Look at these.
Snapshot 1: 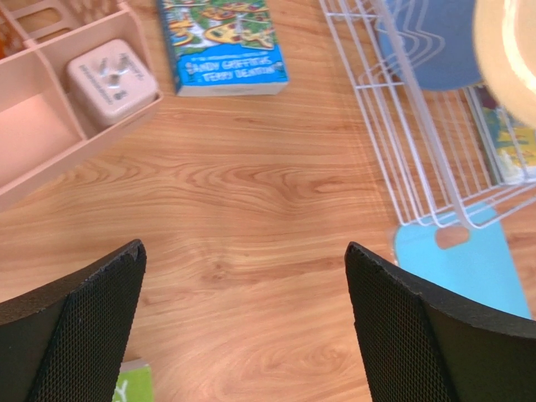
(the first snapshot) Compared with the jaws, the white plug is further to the left in the image.
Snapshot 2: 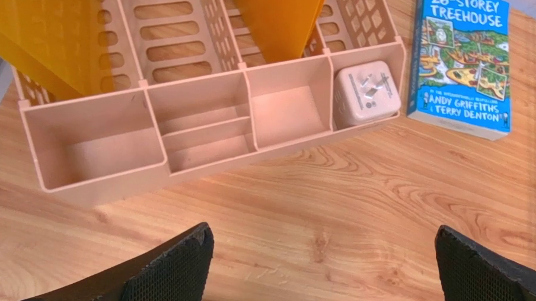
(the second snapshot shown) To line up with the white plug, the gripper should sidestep right.
